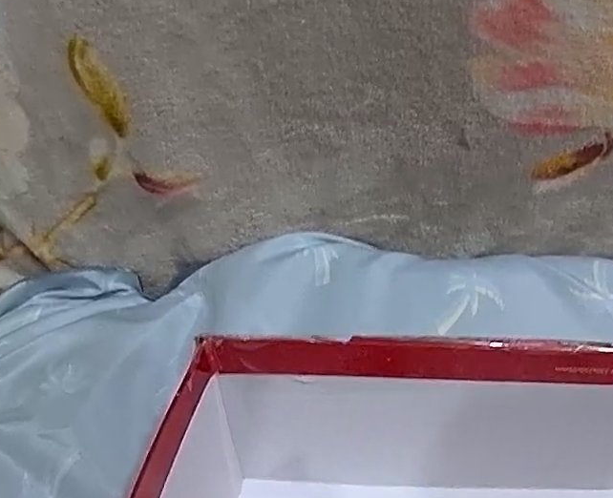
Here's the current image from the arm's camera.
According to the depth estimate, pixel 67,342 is 35.2 centimeters from the camera.
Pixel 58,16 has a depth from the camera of 30.8 centimeters.
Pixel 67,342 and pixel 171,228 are 10.6 centimeters apart.
